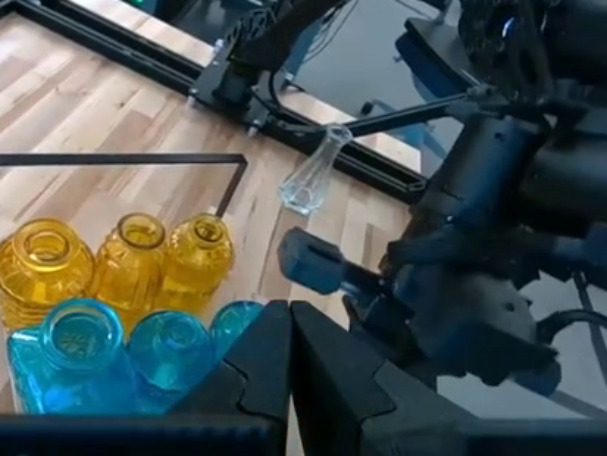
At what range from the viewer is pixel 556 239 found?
245 mm

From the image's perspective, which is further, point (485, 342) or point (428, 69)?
point (428, 69)

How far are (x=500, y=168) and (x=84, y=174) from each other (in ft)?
1.55

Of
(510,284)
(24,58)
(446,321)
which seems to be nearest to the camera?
(446,321)

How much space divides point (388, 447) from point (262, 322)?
42 mm

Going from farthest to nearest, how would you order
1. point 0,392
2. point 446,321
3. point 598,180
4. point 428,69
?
point 428,69 → point 0,392 → point 446,321 → point 598,180

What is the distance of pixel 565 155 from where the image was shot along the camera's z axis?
24.2 cm

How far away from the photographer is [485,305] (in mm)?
246

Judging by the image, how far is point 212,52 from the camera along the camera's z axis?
86.5 cm

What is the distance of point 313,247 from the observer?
0.27m

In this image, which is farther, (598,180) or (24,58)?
(24,58)

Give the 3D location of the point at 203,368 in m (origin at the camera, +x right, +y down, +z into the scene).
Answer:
(-0.070, 0.097, 0.321)

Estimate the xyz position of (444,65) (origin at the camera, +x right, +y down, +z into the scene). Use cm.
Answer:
(64.7, -75.6, 231.8)

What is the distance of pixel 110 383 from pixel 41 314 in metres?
0.09

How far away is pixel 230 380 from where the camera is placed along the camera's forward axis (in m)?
0.07

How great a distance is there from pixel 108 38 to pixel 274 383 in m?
0.81

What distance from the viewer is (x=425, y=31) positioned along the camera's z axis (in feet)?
8.10

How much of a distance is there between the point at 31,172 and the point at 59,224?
244mm

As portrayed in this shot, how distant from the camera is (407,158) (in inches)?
36.21

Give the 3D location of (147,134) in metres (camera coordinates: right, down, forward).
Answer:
(-0.221, -0.132, 0.655)

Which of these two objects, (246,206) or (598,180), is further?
(246,206)

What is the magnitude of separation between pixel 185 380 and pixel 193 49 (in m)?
0.69

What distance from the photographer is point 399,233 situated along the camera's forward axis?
0.76 meters
